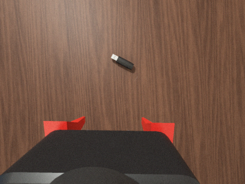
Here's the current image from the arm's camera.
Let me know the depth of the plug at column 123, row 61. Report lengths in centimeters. Approximately 22.5 cm.
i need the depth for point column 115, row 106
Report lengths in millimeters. I'd estimate 236 mm.
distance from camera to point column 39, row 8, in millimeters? 230 mm, roughly.
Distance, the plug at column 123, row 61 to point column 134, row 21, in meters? Around 0.086 m.
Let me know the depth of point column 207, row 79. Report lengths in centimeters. It's 24.2 cm away.
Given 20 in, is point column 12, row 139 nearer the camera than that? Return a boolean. true
